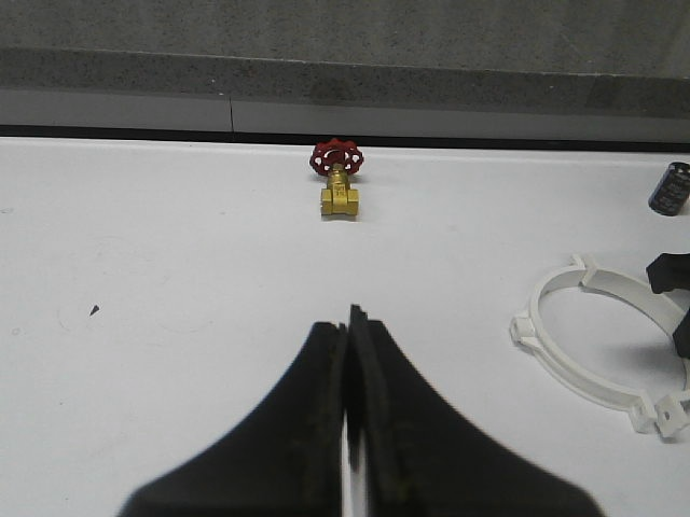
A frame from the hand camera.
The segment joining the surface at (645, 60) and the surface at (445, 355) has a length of 42.8 cm.
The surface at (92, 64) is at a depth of 50.3 cm.
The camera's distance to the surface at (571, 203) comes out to 54.0 cm.
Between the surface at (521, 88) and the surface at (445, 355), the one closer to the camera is the surface at (445, 355).
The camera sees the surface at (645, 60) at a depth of 58.6 cm.
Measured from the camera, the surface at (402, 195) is 52.8 cm away.
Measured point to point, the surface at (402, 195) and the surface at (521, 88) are 16.6 cm apart.
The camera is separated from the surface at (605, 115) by 59.2 cm.
